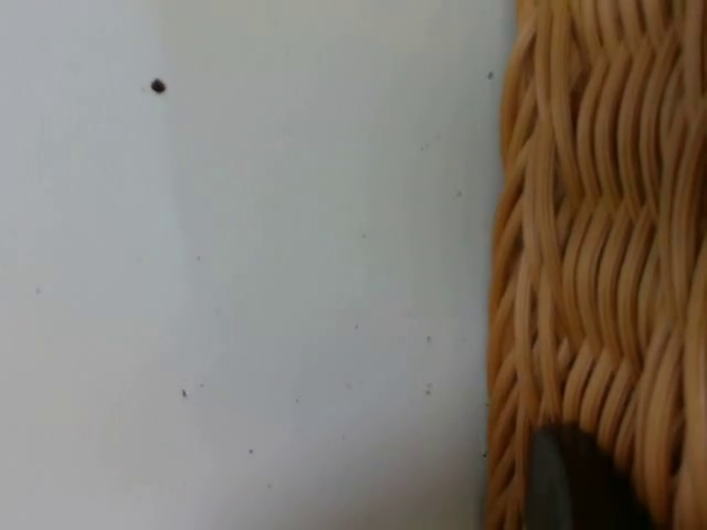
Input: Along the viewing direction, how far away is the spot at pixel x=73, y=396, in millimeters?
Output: 110 millimeters
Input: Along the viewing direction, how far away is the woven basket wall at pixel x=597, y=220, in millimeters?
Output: 110 millimeters
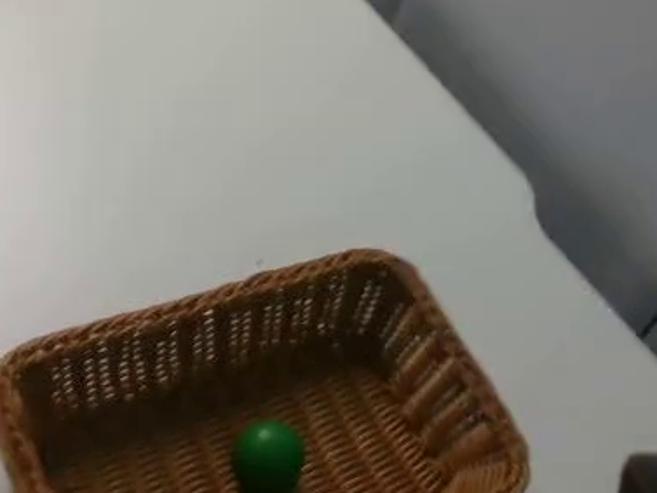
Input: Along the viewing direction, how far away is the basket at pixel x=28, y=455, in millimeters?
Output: 565 millimeters
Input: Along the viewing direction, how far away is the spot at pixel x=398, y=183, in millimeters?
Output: 873 millimeters
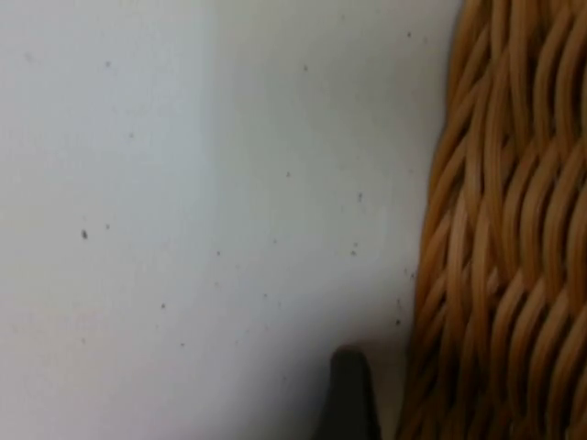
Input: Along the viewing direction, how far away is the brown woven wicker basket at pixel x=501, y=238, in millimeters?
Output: 108 millimeters
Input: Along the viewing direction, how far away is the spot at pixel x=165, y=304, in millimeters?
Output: 95 millimeters
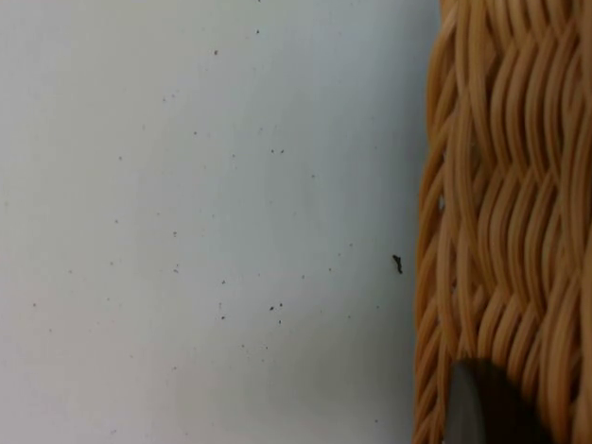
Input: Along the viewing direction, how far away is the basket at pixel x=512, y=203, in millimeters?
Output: 115 millimeters
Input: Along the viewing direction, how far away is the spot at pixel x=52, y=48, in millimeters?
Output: 157 millimeters
